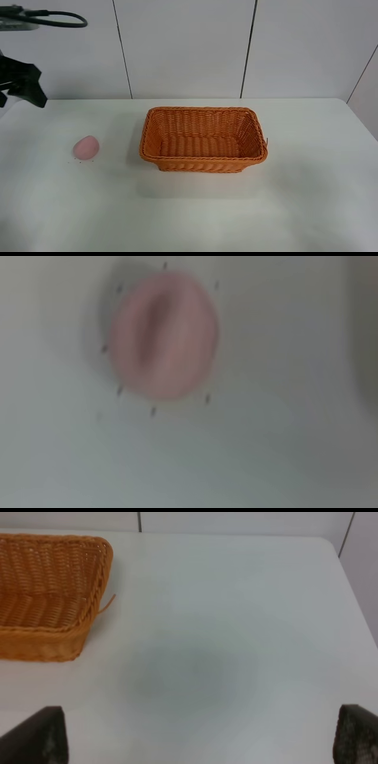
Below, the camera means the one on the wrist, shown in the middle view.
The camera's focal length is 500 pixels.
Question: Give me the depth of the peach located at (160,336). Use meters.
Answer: 0.319 meters

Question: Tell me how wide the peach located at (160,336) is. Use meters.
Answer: 0.073 meters

